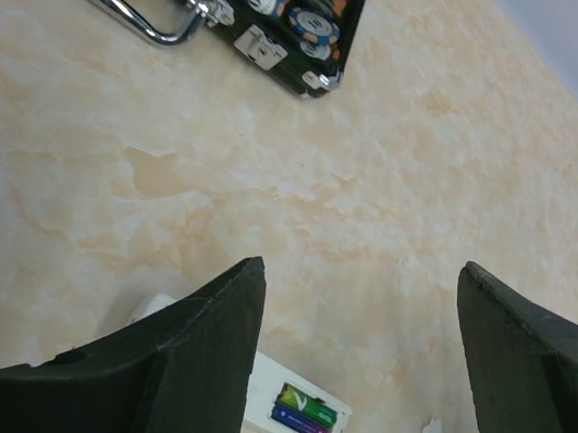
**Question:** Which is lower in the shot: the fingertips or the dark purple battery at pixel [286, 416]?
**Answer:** The dark purple battery at pixel [286, 416].

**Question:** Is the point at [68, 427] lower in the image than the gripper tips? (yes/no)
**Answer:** Yes.

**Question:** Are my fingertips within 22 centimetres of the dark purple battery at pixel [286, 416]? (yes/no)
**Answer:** Yes.

